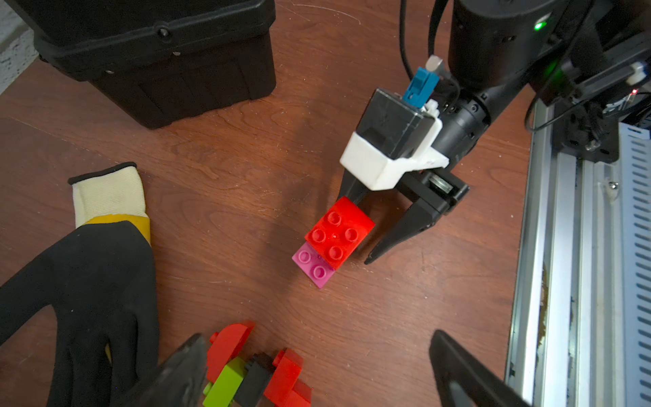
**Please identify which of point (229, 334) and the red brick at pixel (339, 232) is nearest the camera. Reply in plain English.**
the red brick at pixel (339, 232)

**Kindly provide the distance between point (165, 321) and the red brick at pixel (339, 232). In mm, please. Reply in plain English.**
Estimated: 205mm.

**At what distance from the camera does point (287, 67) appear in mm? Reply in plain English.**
Approximately 336mm.

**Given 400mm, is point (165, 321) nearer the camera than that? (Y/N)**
Y

